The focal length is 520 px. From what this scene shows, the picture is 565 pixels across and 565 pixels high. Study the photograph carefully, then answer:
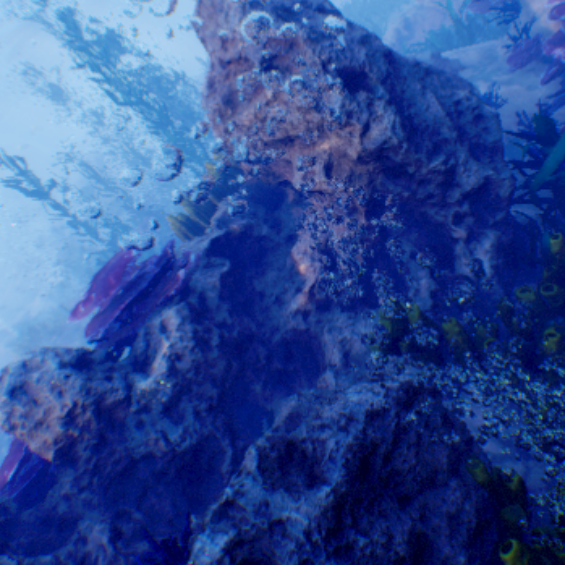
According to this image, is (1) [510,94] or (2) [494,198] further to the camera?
(1) [510,94]

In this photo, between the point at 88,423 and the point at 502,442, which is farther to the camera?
the point at 88,423

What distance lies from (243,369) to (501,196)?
3.41 meters

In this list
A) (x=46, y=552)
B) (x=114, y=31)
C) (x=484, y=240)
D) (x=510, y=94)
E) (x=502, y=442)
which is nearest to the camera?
(x=502, y=442)

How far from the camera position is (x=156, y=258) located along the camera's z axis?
6.28 metres

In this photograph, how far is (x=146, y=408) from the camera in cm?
521

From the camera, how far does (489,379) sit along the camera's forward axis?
15.8 feet

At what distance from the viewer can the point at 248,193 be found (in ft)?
24.1

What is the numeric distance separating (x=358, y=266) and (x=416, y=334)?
4.69 ft

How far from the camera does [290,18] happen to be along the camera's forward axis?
17.4 ft

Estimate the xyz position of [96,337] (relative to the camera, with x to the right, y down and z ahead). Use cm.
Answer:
(-197, 53, 597)

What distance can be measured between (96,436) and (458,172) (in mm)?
4302

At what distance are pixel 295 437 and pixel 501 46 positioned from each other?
27.1ft

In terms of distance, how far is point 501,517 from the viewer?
3608 millimetres

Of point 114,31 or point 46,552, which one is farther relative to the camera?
point 114,31

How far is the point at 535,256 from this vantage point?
5288 millimetres

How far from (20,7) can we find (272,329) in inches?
1257

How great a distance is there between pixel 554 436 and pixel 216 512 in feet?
8.51

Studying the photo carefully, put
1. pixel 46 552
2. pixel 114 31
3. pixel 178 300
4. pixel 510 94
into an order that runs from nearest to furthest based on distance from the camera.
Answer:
pixel 46 552 < pixel 178 300 < pixel 510 94 < pixel 114 31

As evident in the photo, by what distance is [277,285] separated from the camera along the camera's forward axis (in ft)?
21.1

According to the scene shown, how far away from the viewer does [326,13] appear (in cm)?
558

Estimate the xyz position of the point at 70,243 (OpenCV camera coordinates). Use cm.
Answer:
(-1225, -256, 3156)

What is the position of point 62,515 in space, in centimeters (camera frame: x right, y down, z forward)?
(-188, 195, 514)
